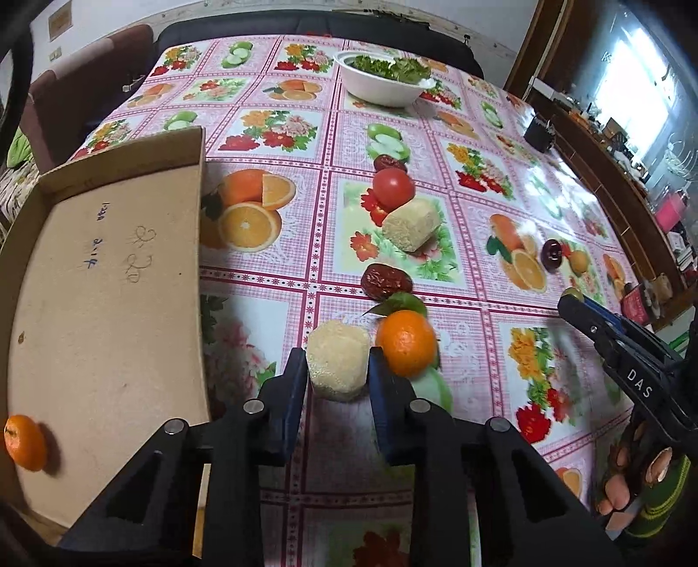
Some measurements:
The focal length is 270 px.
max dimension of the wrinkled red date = 3.0 cm
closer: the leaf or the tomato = the leaf
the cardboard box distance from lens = 13.1 cm
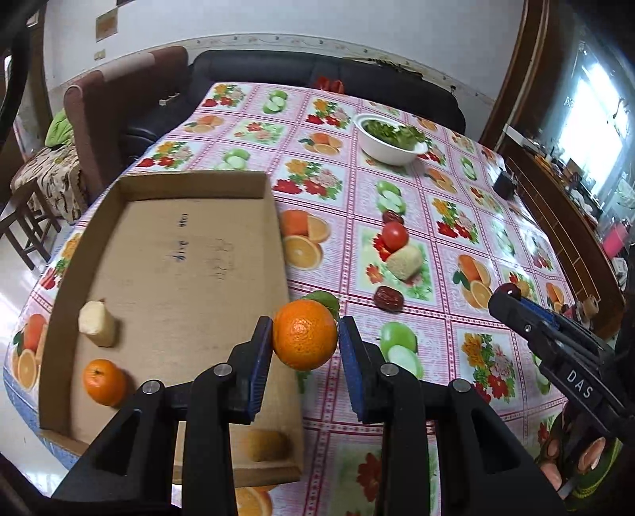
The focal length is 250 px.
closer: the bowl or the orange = the orange
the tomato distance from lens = 26.6 cm
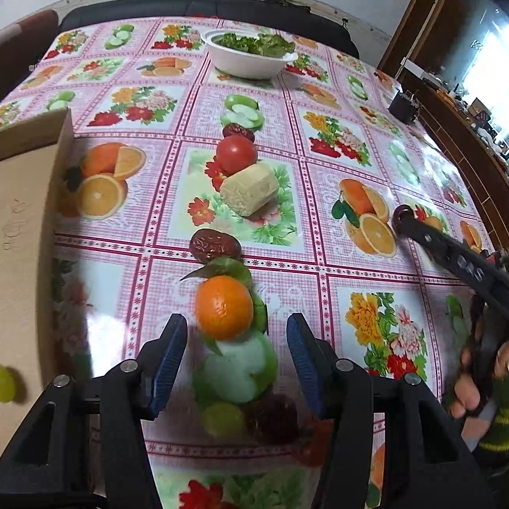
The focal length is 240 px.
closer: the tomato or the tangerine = the tangerine
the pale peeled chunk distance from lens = 16.0 cm
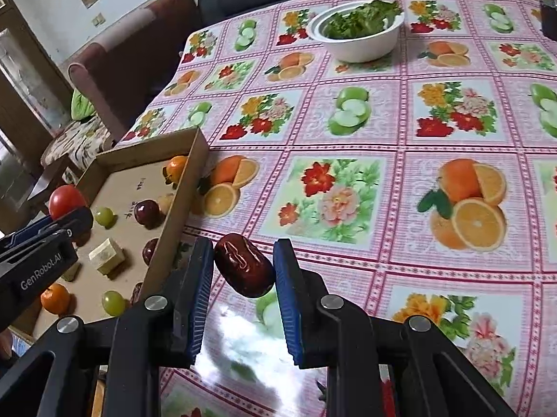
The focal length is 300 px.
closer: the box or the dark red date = the dark red date
